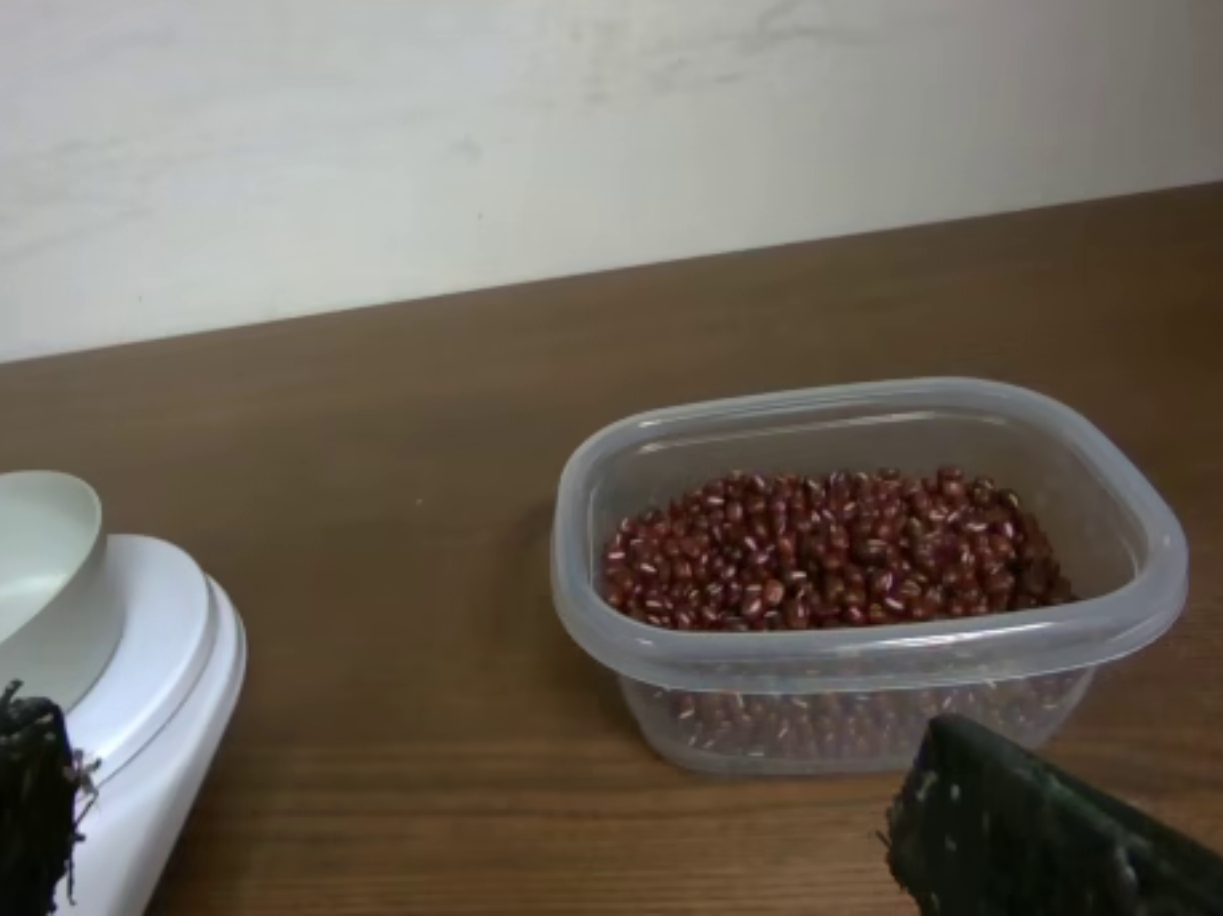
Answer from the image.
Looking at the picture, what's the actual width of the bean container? 0.155 m
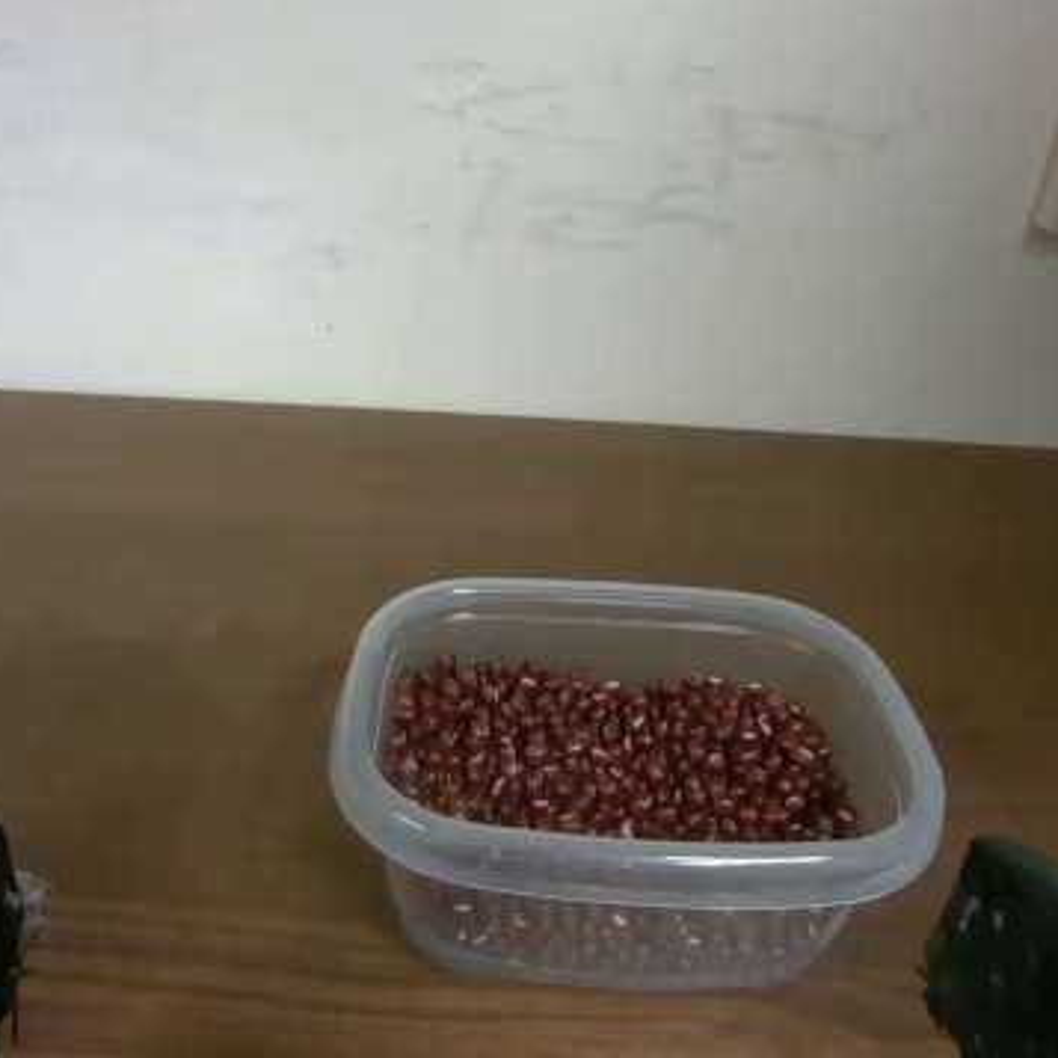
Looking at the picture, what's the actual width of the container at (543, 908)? 0.155 m
